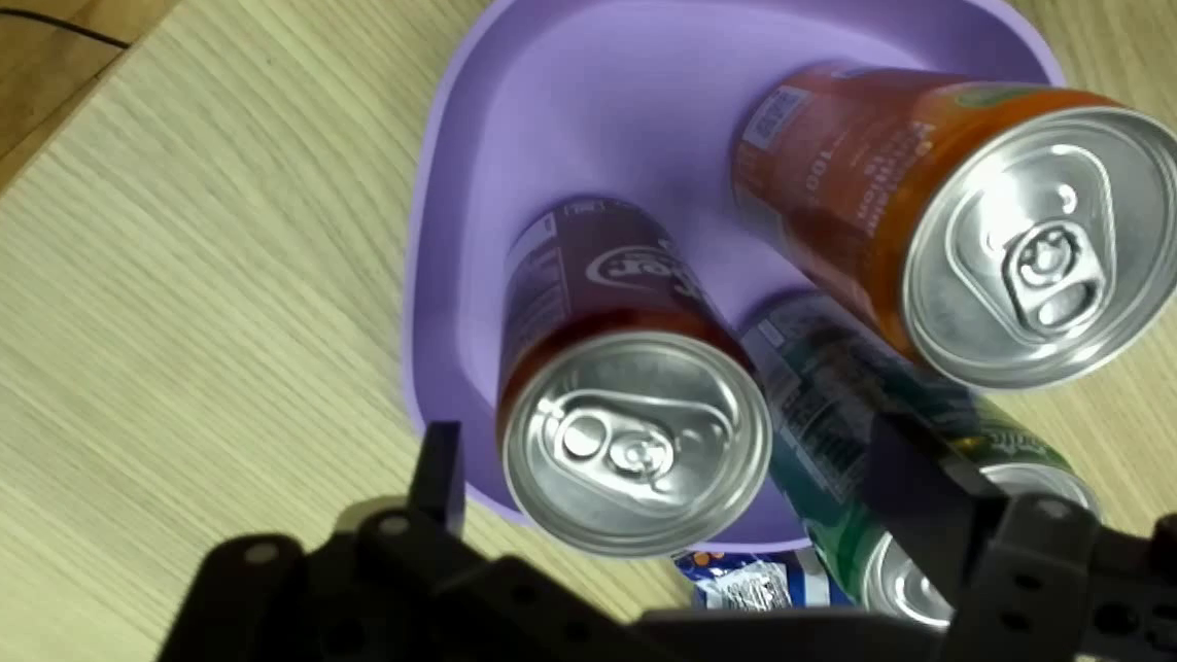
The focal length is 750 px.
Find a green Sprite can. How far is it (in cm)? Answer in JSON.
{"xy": [835, 379], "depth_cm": 20.1}
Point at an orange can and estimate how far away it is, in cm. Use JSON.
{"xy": [959, 197], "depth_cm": 13.2}
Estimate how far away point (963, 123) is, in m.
0.134
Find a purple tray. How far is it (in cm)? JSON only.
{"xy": [597, 94], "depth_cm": 22.3}
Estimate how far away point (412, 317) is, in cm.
22.1
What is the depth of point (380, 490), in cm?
28.4
